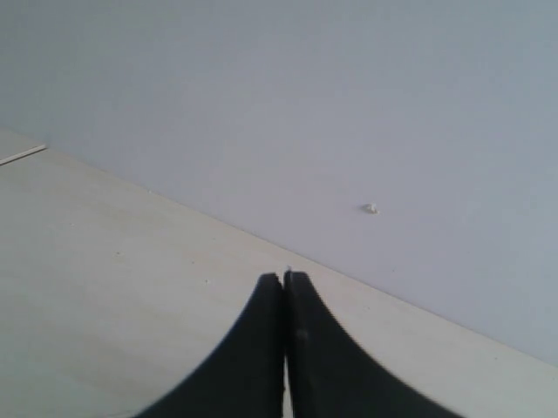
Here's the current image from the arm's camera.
Question: Which has the lower depth value, pixel <350, 164> or pixel <289, 332>? Tell me briefly.
Answer: Going with pixel <289, 332>.

Question: Based on this photo, what's the distance between pixel <109, 235> and pixel <44, 144>? Roughly is fine. Tell me briefly.
Answer: approx 0.24 metres

Question: How much distance separates the camera from pixel <109, 235>? Roughly is fine. Tell me briefly.
Answer: Approximately 0.54 metres.

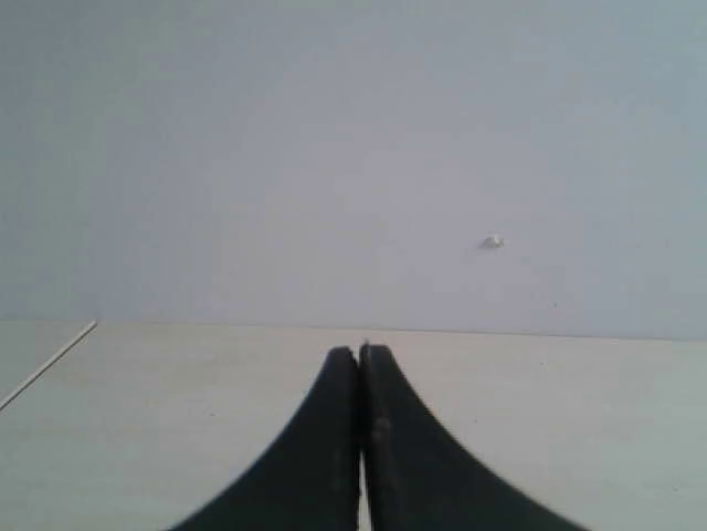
Question: Which has the lower depth value, pixel <320, 434> or pixel <234, 258>? Tell me briefly.
Answer: Going with pixel <320, 434>.

Question: Based on this photo, what's the distance between pixel <695, 246> and pixel <561, 367>? Roughly is fine. Tell me briefly.
Answer: approx 0.22 metres

Question: How much distance separates the camera from pixel <695, 246>? Roughly is fine. Tell me briefly.
Answer: Approximately 0.65 metres.

